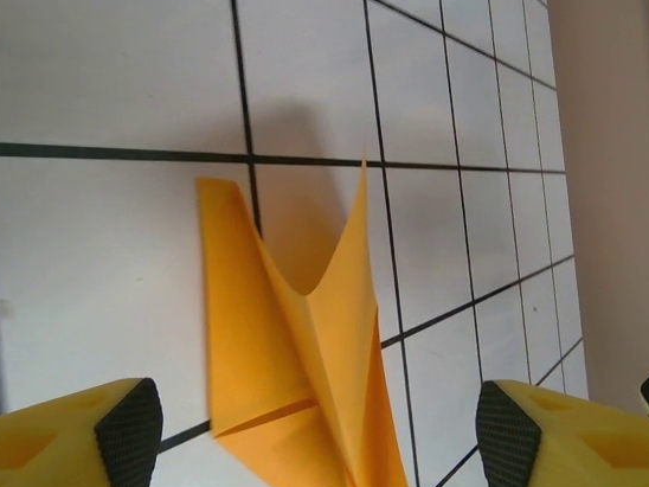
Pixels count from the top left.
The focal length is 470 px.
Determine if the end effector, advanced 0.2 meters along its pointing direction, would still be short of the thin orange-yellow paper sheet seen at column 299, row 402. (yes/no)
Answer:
No
